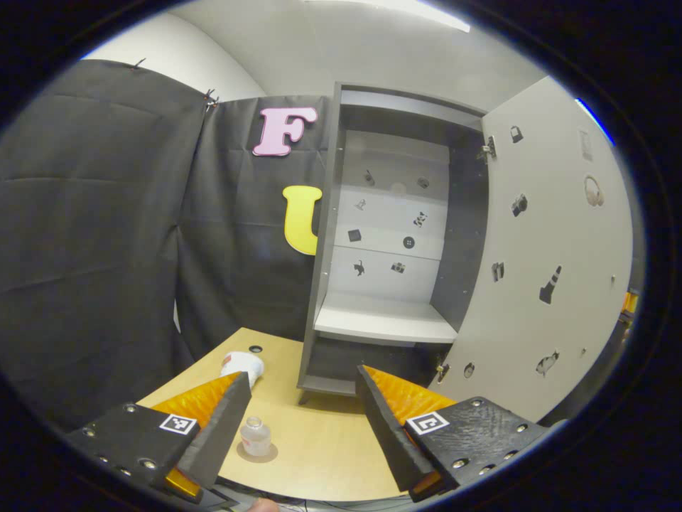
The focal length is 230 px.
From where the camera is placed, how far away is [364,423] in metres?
0.511

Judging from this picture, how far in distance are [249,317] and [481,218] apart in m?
1.026

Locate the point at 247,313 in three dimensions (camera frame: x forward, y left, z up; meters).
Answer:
(0.977, 0.436, -0.315)

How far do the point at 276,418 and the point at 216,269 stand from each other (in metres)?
0.780

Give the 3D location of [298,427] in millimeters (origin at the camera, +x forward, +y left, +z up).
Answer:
(463, 93, -557)

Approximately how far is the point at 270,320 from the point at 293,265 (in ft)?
1.058

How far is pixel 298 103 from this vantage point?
924 millimetres

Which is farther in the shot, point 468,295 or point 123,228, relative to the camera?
point 123,228

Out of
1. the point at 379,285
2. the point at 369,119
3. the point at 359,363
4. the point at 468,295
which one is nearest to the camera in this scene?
the point at 468,295

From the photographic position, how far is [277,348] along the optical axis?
2.873 feet

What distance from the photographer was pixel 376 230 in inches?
29.16

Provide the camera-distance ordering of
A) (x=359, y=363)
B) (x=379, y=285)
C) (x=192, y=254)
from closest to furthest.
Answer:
(x=359, y=363), (x=379, y=285), (x=192, y=254)

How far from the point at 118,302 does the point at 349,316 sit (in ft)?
3.024

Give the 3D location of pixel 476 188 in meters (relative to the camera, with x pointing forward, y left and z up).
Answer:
(0.509, -0.373, 0.201)

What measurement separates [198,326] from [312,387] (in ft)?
2.687

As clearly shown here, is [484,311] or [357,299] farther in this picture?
[357,299]

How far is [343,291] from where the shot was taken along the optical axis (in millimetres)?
777

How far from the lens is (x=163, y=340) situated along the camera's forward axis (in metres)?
0.779

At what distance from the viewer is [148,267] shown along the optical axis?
73.0 cm

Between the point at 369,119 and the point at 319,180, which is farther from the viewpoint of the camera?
the point at 319,180

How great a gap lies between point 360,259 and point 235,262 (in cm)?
57.1

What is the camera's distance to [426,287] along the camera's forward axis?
0.757 meters

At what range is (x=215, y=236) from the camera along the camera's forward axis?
923 millimetres
